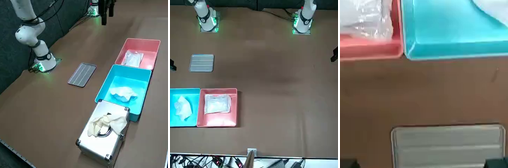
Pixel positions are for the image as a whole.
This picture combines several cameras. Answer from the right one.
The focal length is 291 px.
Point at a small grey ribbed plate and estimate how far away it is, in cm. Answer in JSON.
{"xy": [446, 154], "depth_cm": 61.6}
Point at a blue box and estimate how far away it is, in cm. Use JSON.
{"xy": [499, 49], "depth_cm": 51.0}
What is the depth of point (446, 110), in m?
0.596
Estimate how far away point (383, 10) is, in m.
0.536
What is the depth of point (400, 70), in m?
0.576
